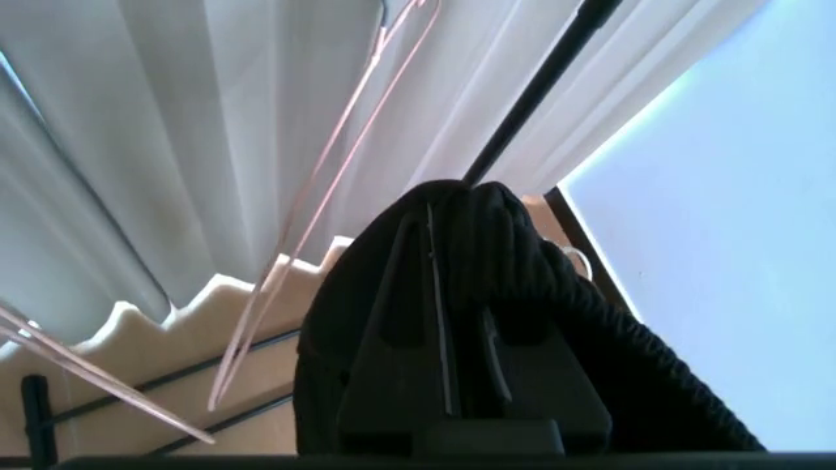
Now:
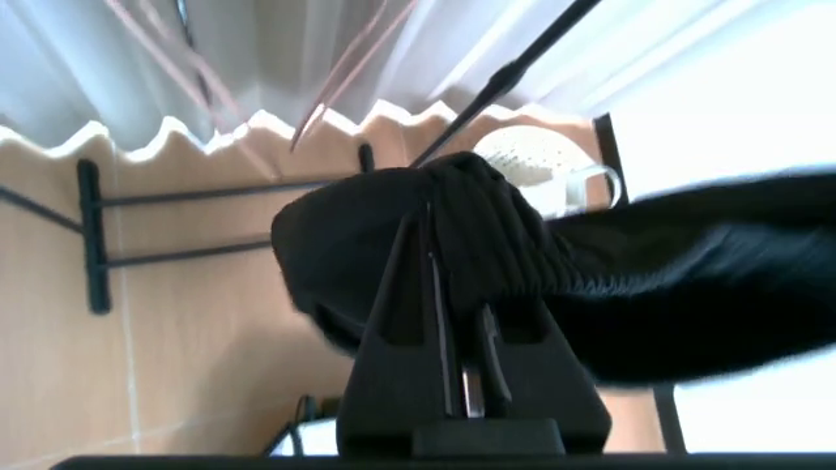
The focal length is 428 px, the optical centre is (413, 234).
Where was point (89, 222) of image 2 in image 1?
[38, 445]
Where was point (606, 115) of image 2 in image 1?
[554, 189]
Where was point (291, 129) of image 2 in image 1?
[251, 286]
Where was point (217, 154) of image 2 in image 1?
[176, 328]
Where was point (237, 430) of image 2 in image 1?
out of view
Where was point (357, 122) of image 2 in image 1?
[316, 262]
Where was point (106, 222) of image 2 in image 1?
[59, 439]
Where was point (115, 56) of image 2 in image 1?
[49, 268]
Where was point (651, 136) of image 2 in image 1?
[601, 201]
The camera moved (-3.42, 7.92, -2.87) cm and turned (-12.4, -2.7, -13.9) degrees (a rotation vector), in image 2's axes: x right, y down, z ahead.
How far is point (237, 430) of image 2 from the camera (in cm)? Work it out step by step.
In image 1: out of view, so can't triangulate
Depth by eye ≈ 110.4 cm
